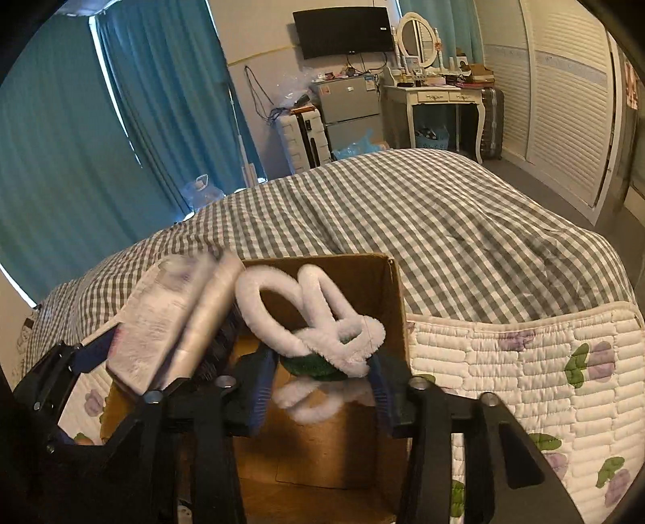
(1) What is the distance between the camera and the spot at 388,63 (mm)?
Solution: 1408mm
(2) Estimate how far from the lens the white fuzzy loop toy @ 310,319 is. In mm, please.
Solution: 113mm
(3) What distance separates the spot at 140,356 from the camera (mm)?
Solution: 107mm
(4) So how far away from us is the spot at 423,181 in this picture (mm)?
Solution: 392mm
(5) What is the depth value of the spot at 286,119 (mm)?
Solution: 1335mm
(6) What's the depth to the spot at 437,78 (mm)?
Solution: 1307mm
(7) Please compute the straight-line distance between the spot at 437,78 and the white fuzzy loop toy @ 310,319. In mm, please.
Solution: 2098mm
